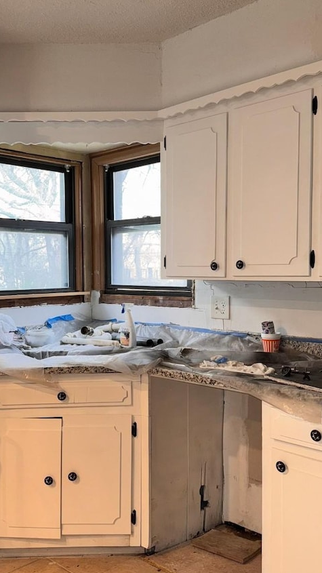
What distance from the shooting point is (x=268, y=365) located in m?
2.32

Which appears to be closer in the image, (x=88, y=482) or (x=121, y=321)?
(x=88, y=482)

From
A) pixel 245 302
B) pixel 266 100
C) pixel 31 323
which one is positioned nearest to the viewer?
pixel 266 100

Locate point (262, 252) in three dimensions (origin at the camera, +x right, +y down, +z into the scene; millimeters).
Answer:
(428, -143, 2301)

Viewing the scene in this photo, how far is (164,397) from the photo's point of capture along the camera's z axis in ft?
8.41

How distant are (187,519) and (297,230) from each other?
5.06 ft

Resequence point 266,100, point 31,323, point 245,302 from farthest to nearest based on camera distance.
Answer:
point 31,323 > point 245,302 > point 266,100

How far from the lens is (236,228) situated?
2.40m

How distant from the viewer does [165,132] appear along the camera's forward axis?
271 centimetres

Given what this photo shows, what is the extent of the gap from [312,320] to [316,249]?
440 millimetres

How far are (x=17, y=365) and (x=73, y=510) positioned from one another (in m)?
0.72

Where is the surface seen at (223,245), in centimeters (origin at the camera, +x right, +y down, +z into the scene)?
(28, -18, 245)

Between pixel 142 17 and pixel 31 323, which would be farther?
pixel 31 323

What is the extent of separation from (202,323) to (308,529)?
1236 mm

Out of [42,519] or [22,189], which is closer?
[42,519]

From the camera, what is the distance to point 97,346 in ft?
9.03

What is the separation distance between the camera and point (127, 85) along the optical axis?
2.80m

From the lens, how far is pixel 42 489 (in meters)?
2.48

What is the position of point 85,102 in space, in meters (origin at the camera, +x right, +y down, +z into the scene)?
(-0.39, -0.94, 2.79)

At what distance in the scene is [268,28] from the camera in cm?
238

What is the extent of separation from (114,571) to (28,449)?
2.18 feet

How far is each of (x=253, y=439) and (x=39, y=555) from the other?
1.18m

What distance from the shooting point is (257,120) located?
91.0 inches
